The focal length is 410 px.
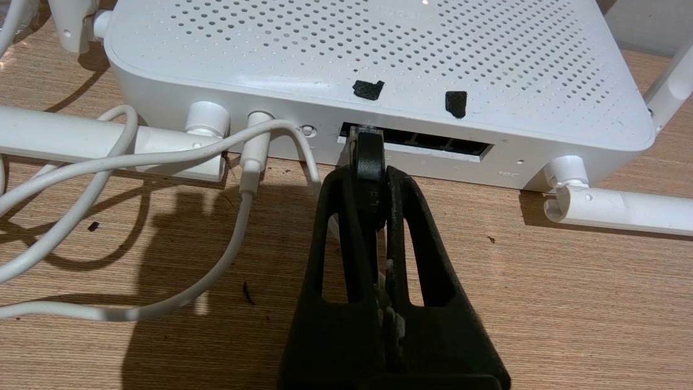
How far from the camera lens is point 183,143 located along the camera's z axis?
5.13 inches

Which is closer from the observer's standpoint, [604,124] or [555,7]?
[604,124]

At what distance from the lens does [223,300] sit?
5.23 inches

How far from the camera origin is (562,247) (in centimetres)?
16.9

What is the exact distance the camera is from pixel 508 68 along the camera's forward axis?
16.4 centimetres

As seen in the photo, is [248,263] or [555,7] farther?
[555,7]

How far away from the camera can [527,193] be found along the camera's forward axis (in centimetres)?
18.2

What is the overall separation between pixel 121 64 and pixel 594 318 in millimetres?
186

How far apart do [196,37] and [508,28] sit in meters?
0.126

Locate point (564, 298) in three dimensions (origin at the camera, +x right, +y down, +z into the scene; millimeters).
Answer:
(80, 39, 155)

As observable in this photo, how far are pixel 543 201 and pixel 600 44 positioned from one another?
0.242 ft

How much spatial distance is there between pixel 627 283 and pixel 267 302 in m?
0.139

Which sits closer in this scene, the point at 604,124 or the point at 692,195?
the point at 604,124

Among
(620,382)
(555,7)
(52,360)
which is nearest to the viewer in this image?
(52,360)

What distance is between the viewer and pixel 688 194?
20.3 centimetres

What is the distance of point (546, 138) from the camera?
6.03 inches

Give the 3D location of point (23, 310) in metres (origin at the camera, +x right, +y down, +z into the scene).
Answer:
(-0.093, 0.033, 0.114)

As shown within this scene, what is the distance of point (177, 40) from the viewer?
0.452 ft

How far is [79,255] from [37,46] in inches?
3.99

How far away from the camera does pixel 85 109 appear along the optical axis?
16.0 cm

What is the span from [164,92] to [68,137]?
0.106ft

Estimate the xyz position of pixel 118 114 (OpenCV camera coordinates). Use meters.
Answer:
(-0.081, -0.028, 0.144)

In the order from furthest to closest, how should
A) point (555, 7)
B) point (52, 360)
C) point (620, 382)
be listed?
point (555, 7), point (620, 382), point (52, 360)
